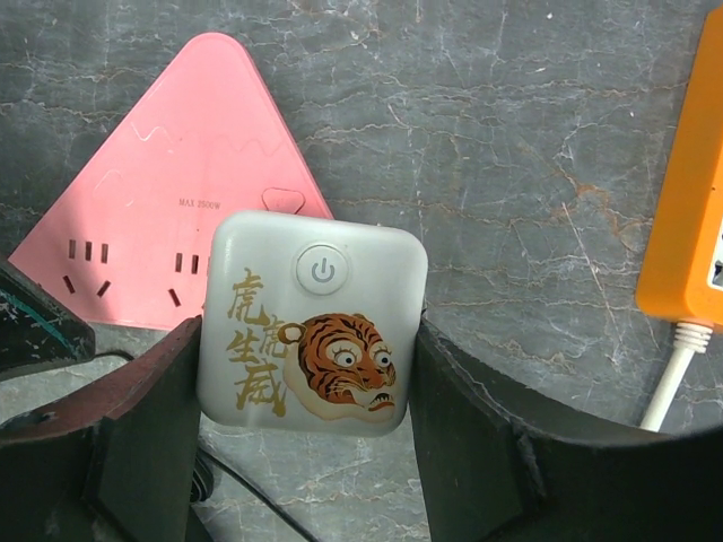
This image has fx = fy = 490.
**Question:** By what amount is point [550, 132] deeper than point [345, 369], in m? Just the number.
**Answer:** 0.124

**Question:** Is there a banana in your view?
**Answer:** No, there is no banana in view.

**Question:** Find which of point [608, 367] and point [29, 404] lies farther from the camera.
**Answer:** point [608, 367]

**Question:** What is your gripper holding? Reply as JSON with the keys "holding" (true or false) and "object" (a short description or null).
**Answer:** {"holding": true, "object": "white rounded cube with a power symbol and a tiger picture"}

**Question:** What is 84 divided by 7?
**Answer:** It's 12.

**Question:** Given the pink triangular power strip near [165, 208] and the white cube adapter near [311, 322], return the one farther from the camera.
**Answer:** pink triangular power strip

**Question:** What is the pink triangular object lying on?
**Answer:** The pink triangular object is lying on a grey, marble-patterned surface.

